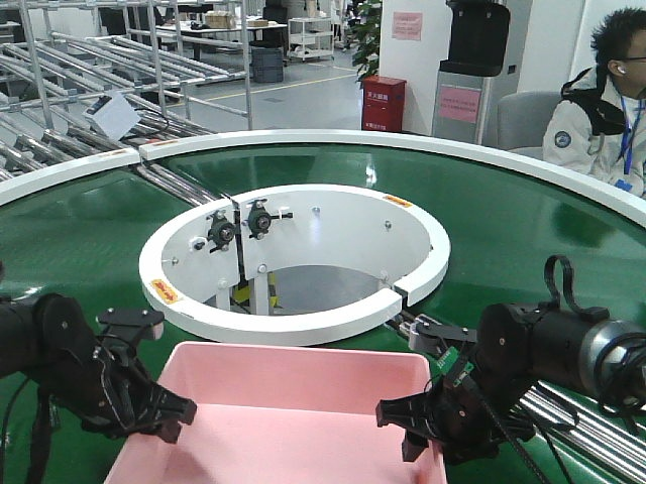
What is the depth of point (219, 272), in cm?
123.9
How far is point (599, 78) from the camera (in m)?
1.719
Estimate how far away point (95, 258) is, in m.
1.051
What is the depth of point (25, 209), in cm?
129.1
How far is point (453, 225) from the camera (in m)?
1.184
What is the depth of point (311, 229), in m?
1.340
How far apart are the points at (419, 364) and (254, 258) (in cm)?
75.8
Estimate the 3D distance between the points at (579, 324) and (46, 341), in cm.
39.7
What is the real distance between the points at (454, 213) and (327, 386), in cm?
73.3
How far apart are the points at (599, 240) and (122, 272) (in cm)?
103.5
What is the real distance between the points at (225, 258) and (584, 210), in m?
0.963
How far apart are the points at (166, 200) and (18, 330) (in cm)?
100.0
